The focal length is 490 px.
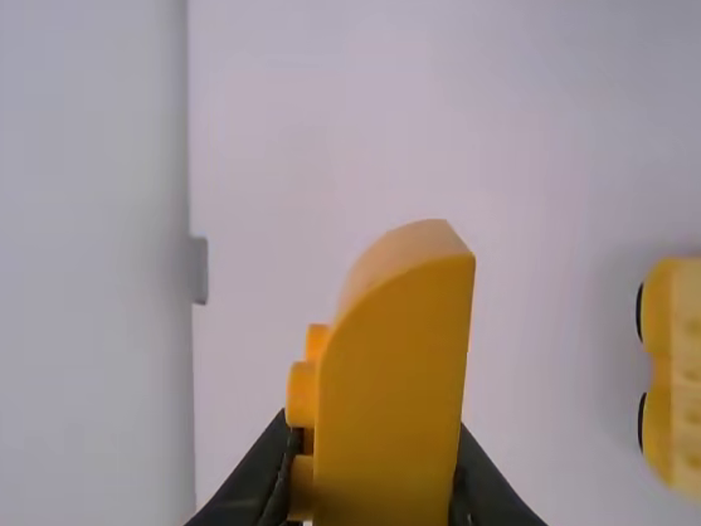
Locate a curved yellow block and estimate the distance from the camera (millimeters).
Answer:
(390, 417), 60 millimeters

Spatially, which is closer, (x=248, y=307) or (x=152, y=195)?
(x=248, y=307)

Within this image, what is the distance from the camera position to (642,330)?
0.194 metres

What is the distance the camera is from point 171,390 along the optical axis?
0.510m

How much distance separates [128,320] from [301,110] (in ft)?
0.882

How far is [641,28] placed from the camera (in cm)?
21.2

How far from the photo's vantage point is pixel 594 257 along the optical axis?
0.231 m

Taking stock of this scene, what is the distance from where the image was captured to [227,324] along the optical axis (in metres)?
0.453

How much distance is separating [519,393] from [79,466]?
0.406 metres

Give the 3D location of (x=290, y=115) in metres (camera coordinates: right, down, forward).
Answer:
(-0.046, -0.114, 0.376)

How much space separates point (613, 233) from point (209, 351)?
374 millimetres

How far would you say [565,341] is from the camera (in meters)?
0.243

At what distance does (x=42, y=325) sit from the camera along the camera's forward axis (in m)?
0.425

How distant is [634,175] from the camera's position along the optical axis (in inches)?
8.57

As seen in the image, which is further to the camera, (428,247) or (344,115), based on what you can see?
(344,115)

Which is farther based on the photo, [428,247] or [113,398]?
[113,398]

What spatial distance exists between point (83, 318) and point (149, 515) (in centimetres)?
21.5

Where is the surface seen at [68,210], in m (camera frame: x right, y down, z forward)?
(-0.250, -0.046, 0.435)
